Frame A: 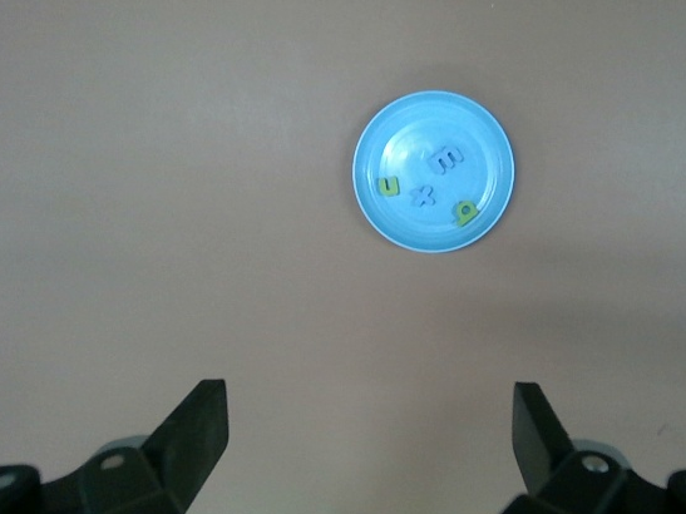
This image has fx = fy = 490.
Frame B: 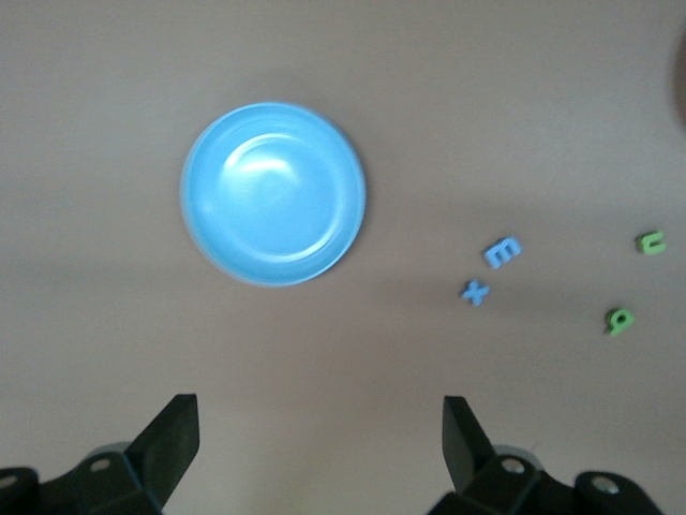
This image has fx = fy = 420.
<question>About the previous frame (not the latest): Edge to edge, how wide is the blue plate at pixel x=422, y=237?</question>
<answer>Roughly 7.9 inches.</answer>
